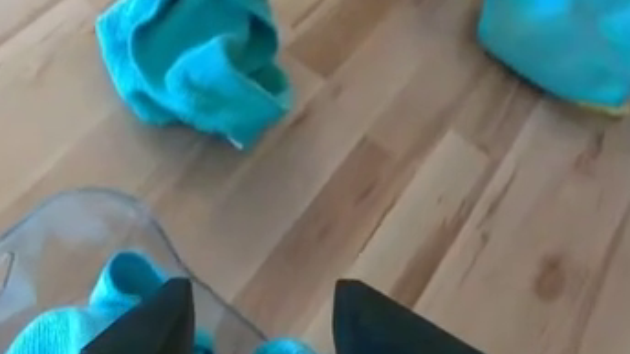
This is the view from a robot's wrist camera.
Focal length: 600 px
<question>Which is more close to camera, the spot at x=292, y=336 or the spot at x=140, y=347?
A: the spot at x=140, y=347
B: the spot at x=292, y=336</question>
<answer>A</answer>
<question>Report the point-to-point distance between the spot at x=389, y=110 and the spot at x=491, y=195.
A: 69.1 centimetres
B: 9.1 centimetres
C: 35.2 centimetres
D: 17.9 centimetres</question>
<answer>B</answer>
<question>What depth does the camera see the spot at x=389, y=110 at?
A: 25.5 centimetres
B: 44.1 centimetres</question>
<answer>B</answer>
